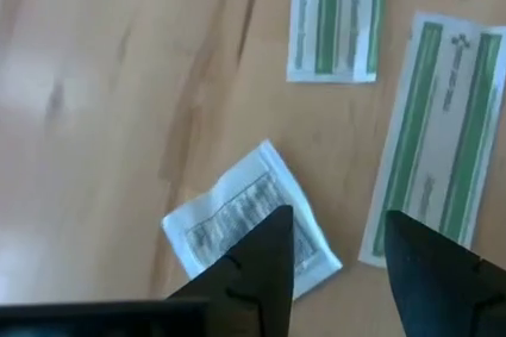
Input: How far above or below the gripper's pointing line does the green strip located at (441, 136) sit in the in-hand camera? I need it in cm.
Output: 1.7 up
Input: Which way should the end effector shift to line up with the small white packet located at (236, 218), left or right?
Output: left
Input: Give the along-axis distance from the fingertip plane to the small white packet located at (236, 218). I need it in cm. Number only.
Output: 3.4
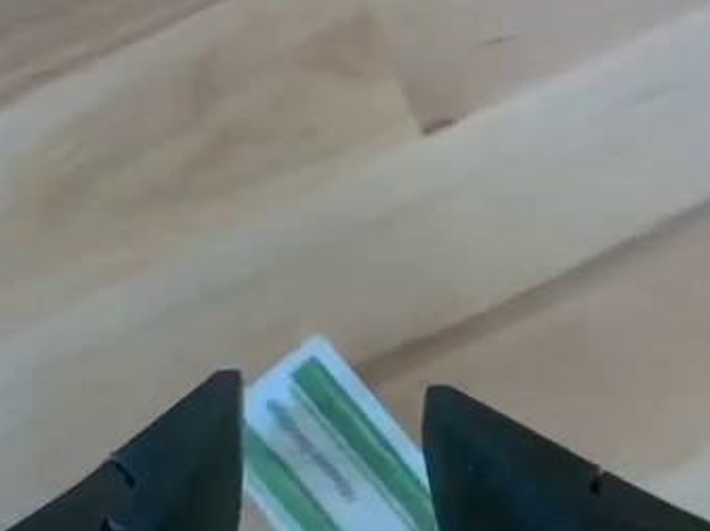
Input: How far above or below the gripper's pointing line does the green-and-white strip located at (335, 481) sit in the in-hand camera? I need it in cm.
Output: 3.4 down
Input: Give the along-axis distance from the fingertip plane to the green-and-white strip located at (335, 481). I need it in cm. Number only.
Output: 2.9
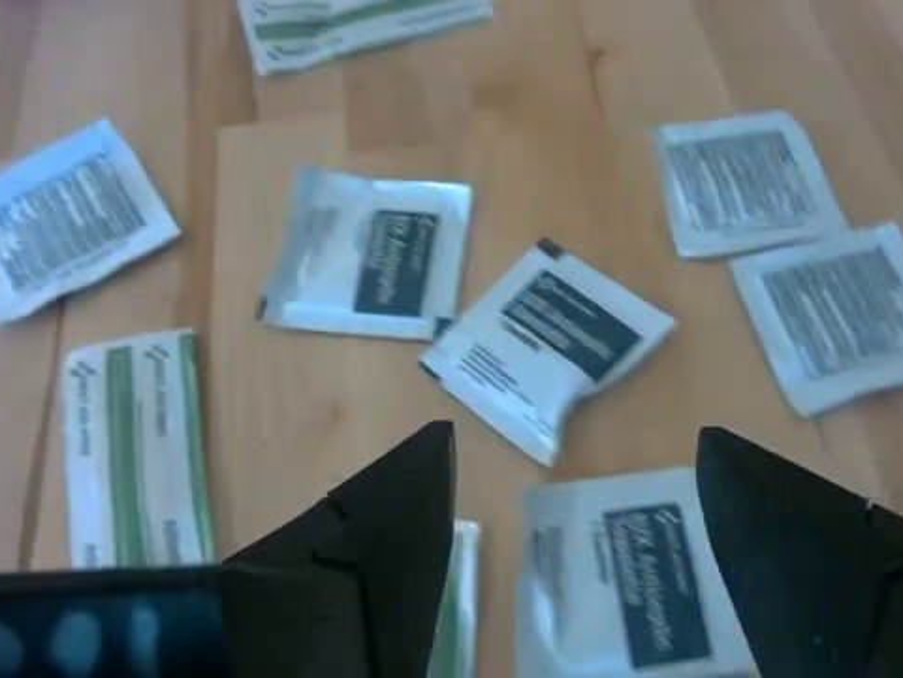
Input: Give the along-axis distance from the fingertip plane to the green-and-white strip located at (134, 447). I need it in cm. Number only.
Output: 4.7
